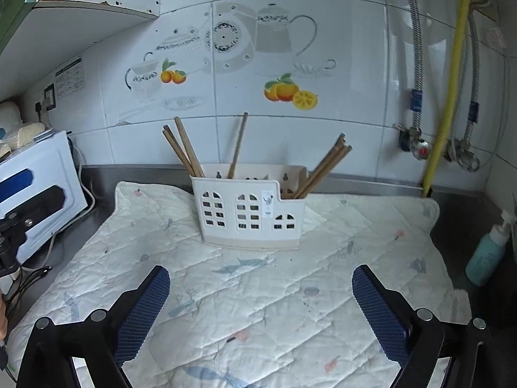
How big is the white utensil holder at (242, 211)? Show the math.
Real span ≈ 18.6 cm
Edge pixels: (196, 204), (304, 208)
Apparent span = √((304 - 196)² + (208 - 204)²) = 108 px
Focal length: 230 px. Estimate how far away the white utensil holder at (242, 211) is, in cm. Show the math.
Depth = focal length × real span / apparent span = 230 × 18.6 / 108 = 39.6 cm
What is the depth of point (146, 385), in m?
0.191
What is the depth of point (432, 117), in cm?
33.3
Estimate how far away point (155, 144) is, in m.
0.494
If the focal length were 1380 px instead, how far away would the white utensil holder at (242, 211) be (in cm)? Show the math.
Depth = focal length × real span / apparent span = 1380 × 18.6 / 108 = 237.7 cm
